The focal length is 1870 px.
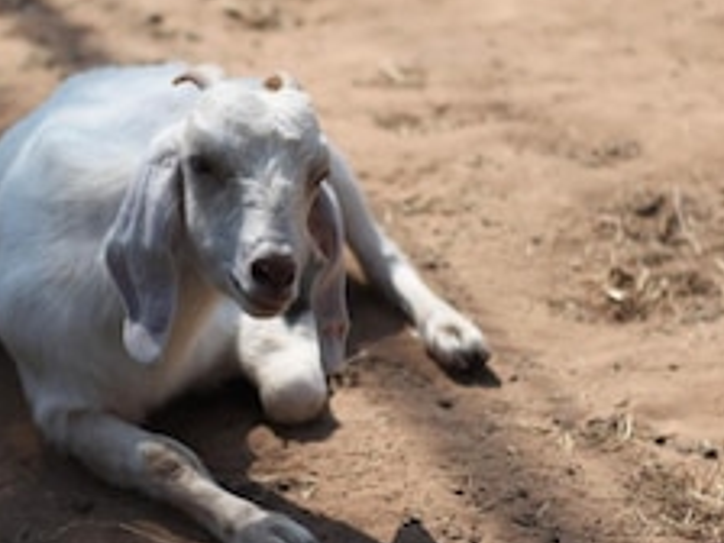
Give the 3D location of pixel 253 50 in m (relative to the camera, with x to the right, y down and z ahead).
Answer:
(-0.33, -0.68, 5.68)

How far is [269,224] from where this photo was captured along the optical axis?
129 inches

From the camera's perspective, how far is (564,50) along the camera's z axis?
5700 millimetres

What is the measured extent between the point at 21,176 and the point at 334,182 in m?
0.75

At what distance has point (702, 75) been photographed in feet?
18.3

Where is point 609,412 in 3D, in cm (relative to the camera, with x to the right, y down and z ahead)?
(52, 30, 402)

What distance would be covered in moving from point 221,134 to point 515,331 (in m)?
1.25

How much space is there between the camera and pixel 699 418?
399 cm

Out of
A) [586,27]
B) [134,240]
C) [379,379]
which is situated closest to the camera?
[134,240]

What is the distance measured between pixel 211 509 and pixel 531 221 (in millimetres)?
1520

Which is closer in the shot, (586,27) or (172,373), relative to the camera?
(172,373)

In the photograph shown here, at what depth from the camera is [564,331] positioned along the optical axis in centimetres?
435

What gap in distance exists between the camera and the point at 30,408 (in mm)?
4007

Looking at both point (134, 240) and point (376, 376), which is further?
point (376, 376)

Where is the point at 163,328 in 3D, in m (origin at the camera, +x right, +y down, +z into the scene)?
(-0.37, 0.10, 3.43)

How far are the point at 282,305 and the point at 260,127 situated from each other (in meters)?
0.32

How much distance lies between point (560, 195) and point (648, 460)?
1183mm

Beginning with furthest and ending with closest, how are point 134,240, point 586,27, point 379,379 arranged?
point 586,27
point 379,379
point 134,240

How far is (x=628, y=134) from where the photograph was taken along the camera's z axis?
518cm

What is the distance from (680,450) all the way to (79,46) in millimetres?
2619

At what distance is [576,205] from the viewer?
15.8 ft

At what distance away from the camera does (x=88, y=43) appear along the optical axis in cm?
575
